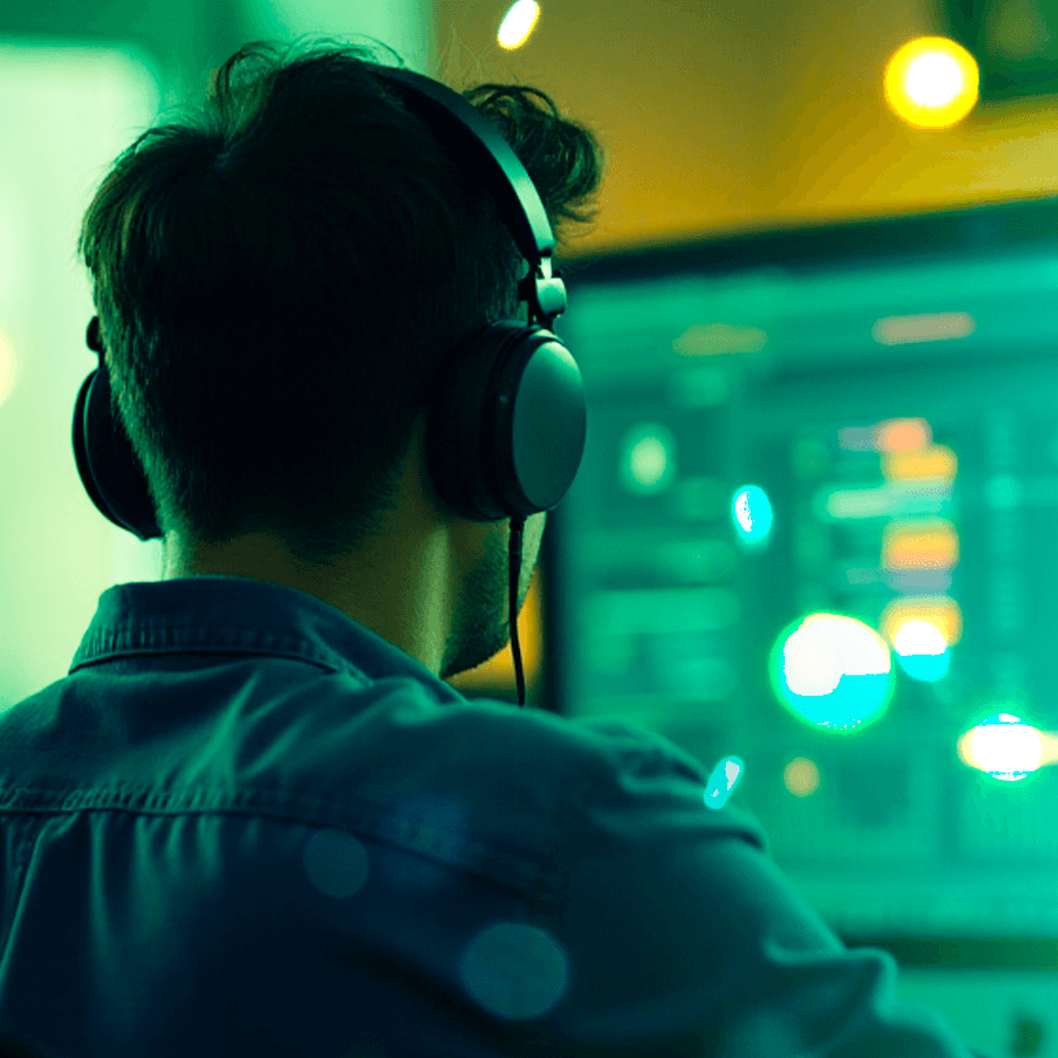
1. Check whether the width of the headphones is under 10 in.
Yes
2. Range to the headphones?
Approximately 28.5 in
